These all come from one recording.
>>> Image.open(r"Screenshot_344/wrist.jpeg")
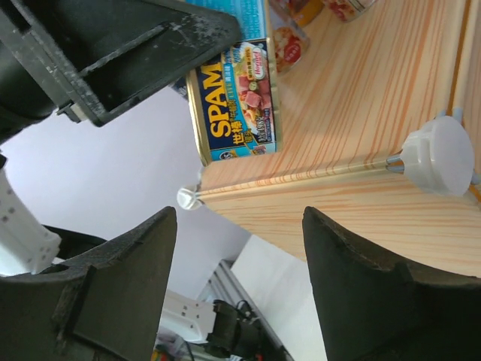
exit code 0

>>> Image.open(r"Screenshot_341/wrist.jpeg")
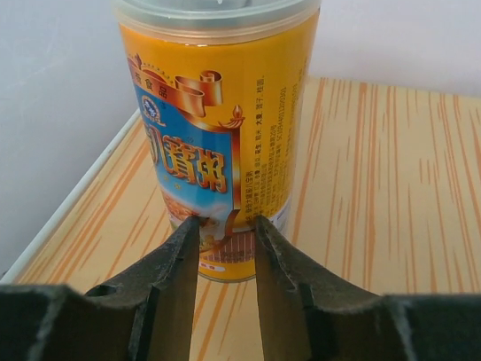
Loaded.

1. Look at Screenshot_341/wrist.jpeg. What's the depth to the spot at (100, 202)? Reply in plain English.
Its depth is about 21.3cm.
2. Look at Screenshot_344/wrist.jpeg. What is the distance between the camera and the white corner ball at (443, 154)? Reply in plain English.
Somewhere near 12.4cm.
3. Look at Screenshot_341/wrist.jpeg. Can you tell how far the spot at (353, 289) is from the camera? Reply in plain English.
Close to 7.5cm.
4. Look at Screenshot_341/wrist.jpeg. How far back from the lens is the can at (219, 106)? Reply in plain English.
Close to 10.0cm.
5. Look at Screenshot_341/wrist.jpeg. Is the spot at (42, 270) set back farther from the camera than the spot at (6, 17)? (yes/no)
No.
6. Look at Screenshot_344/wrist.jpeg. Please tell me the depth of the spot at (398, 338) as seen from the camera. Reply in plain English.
Around 6.4cm.
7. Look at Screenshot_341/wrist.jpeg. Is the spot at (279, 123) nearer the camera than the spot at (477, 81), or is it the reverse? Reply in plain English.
Going with the spot at (279, 123).
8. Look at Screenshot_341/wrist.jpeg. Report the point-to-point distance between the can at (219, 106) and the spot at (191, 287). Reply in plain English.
About 5.5cm, straight-line.
